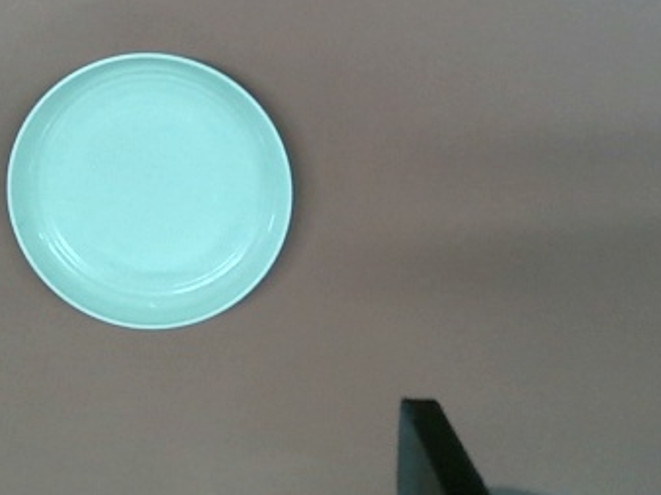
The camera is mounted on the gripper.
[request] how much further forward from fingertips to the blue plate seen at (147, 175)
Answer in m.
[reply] 0.382 meters
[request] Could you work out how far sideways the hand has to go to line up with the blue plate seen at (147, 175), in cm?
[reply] left by 4.7 centimeters
